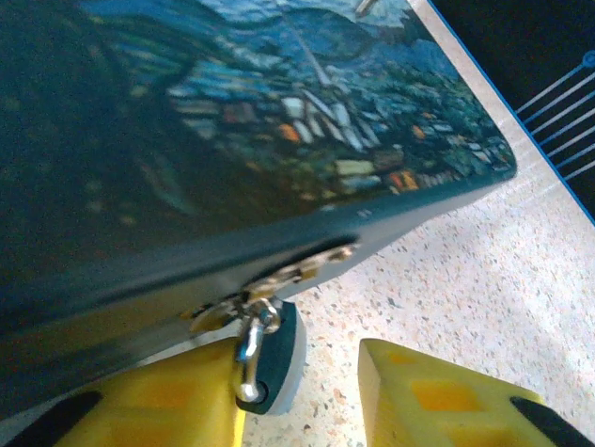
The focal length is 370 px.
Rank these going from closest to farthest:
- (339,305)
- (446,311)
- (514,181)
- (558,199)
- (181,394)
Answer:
1. (181,394)
2. (339,305)
3. (446,311)
4. (514,181)
5. (558,199)

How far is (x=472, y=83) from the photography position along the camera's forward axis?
42.2cm

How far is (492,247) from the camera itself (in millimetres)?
238

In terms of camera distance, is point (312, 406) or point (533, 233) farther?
point (533, 233)

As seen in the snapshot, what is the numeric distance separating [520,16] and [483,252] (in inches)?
17.17

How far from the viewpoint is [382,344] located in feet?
0.276

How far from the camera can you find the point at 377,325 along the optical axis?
0.146 meters

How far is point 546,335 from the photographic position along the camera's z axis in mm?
220

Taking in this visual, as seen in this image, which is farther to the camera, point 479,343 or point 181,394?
point 479,343

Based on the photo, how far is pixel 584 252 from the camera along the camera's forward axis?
341mm

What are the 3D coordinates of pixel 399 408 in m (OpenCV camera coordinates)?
(0.018, 0.032, 0.063)

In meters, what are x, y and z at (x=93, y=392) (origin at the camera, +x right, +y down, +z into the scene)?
(-0.036, 0.030, 0.064)

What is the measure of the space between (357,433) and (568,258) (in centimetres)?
29.1

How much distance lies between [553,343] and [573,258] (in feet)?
0.455

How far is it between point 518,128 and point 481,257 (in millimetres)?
298

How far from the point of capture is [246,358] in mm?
72

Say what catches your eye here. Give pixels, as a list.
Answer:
- starry-night box (280, 119)
- padlock (273, 366)
- hasp (280, 275)

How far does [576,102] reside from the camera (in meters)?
0.456
